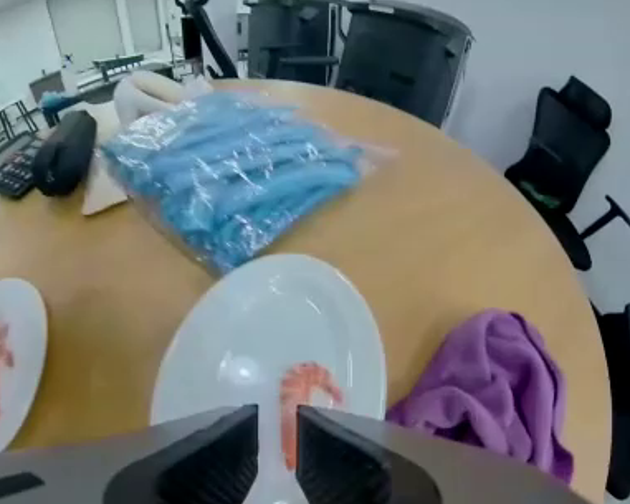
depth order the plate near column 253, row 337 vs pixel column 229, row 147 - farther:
pixel column 229, row 147
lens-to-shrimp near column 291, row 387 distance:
130 millimetres
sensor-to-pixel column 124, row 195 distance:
204 millimetres
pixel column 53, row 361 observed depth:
105 millimetres
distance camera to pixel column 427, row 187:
307 millimetres
